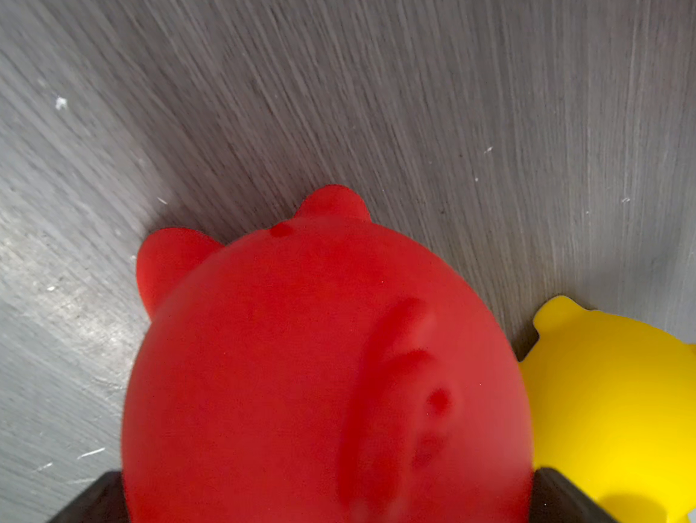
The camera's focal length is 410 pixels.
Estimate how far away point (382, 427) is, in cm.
7.1
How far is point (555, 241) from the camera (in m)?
0.220
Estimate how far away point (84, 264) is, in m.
0.133
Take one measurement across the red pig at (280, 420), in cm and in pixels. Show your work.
Physical size ≈ 8.6 cm
Opposite edges: (122, 429), (527, 407)
Apparent size = √((527 - 122)² + (429 - 407)²) = 406 px
